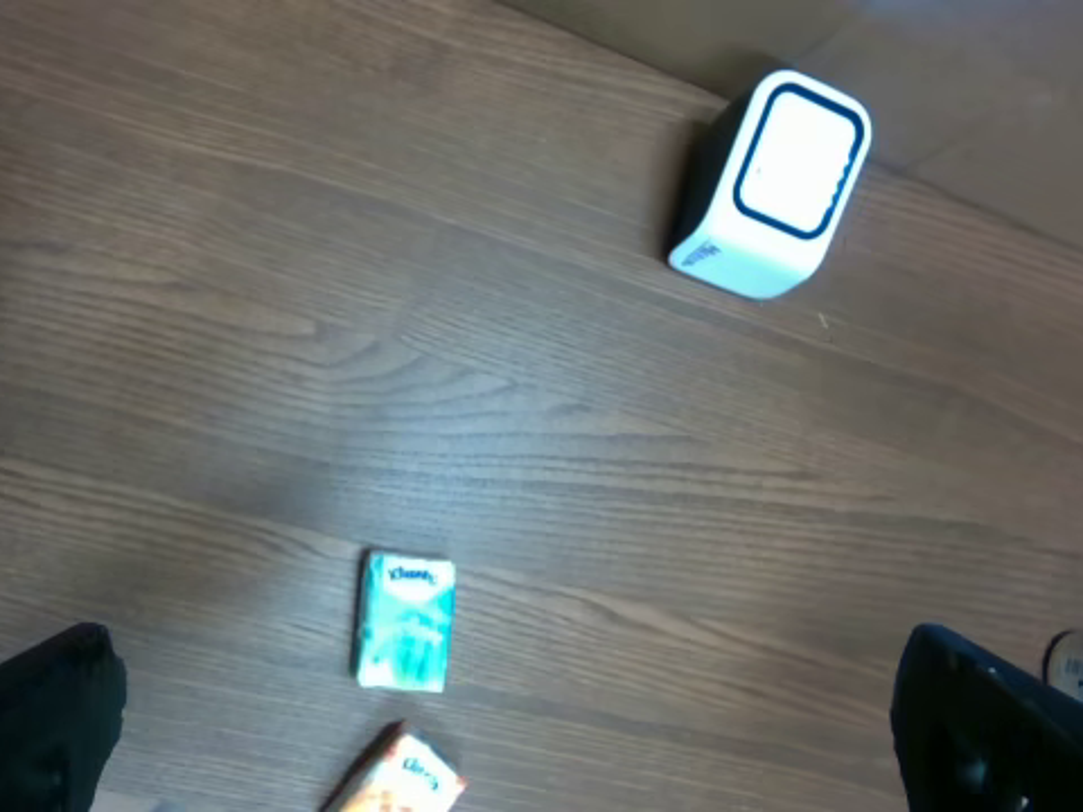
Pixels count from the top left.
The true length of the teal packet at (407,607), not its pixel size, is 7 cm.
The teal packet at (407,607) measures 5 cm across.
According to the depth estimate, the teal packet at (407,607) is 42 cm from the camera.
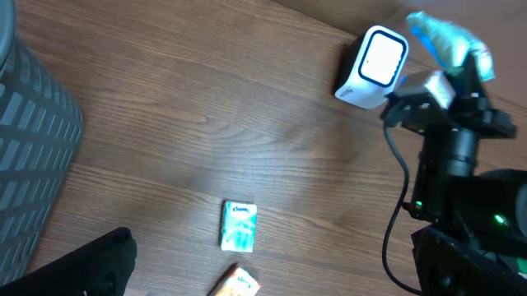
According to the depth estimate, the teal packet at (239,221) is 42 cm from the camera.
